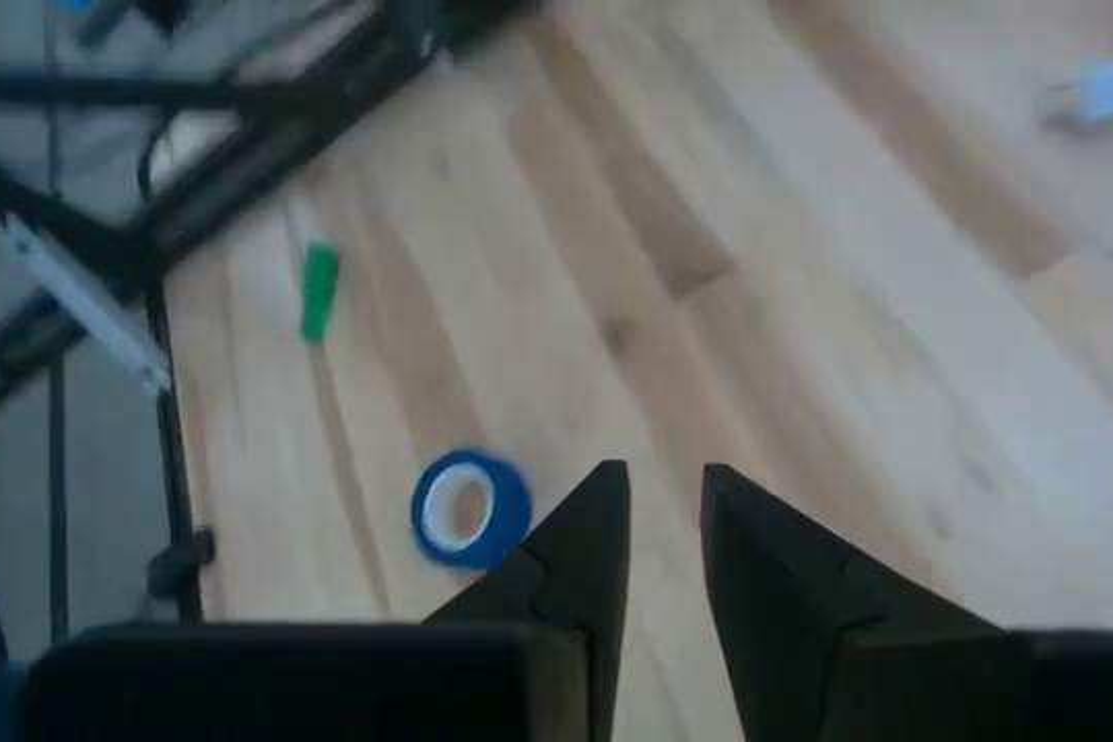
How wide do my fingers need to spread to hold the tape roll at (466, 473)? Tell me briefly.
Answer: About 2.6 inches across.
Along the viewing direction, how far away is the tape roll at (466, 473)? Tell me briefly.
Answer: Close to 14.1 inches.
